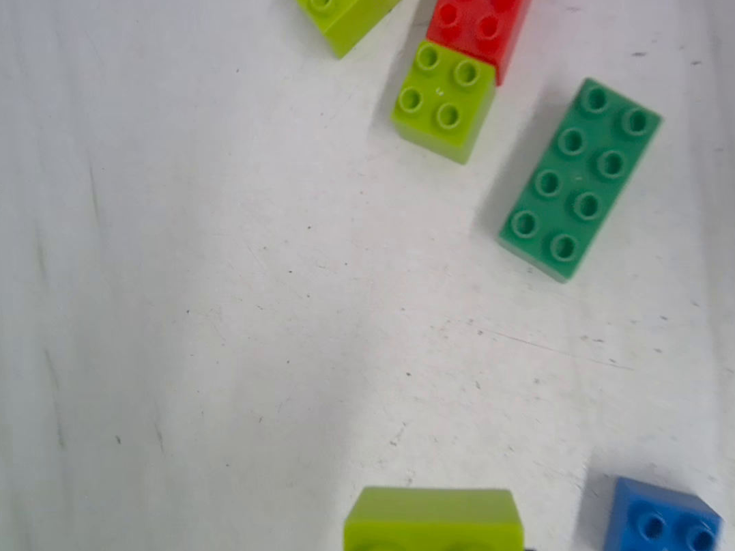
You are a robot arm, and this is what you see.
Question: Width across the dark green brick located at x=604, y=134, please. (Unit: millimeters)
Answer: approximately 28 millimeters

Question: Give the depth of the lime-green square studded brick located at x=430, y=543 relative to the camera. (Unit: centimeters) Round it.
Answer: approximately 7 centimeters

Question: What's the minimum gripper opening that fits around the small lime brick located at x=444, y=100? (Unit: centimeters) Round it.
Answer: approximately 3 centimeters

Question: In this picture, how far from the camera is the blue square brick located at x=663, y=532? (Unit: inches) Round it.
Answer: approximately 6 inches

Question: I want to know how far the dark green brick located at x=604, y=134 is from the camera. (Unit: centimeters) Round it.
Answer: approximately 16 centimeters

